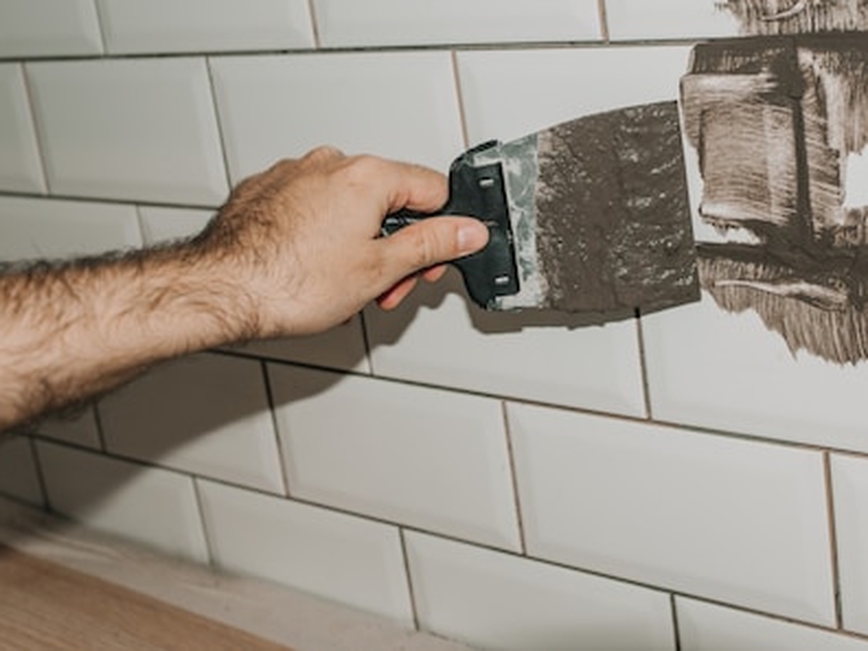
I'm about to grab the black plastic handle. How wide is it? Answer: 2.9 in
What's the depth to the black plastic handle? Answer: 37.4 in
